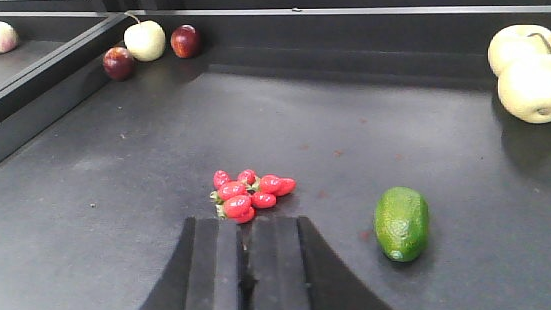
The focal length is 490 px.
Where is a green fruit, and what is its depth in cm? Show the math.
Pixel: (400, 223)
Endpoints: (401, 187), (401, 261)
Apparent size = 261 - 187 = 74 px
Actual size ≈ 7.4 cm
Distance from the camera = focal length * actual size / apparent size = 490 * 7.4 / 74 = 49.0 cm
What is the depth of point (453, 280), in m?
0.449
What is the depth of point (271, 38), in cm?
93.6
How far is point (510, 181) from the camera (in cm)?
53.5
